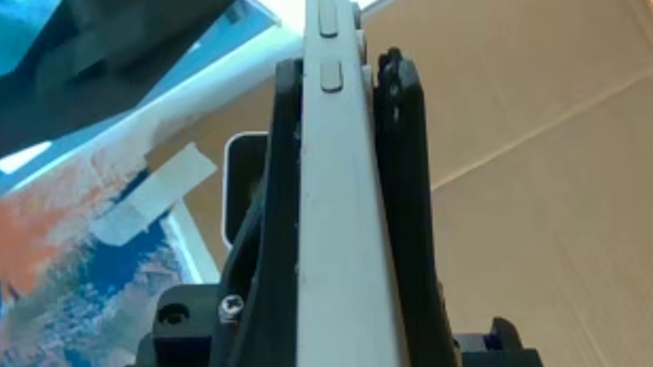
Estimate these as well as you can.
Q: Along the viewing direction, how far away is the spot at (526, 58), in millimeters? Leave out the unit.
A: 741
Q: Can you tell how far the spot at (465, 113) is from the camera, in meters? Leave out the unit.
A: 0.760
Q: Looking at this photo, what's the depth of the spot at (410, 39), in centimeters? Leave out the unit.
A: 78.1
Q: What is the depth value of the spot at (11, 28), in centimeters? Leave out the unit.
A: 75.1
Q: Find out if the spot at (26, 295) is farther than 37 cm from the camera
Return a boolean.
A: true
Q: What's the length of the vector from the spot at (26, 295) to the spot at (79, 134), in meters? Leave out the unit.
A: 0.227
